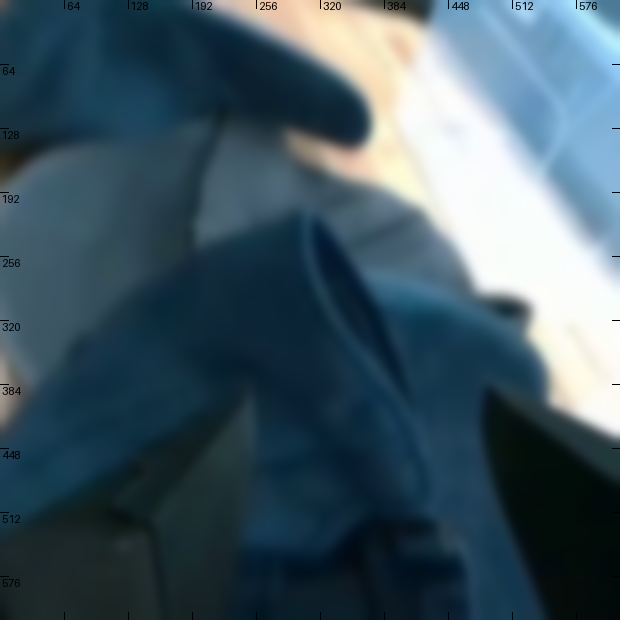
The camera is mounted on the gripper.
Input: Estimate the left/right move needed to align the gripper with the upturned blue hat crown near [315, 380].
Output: Lining my fingers up with the upturned blue hat crown near [315, 380] takes a sideways move of 0.013 m left.
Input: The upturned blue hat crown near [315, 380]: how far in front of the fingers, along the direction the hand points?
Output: Measured along the approach axis, the fingertips are short of the upturned blue hat crown near [315, 380] by 0.040 m.
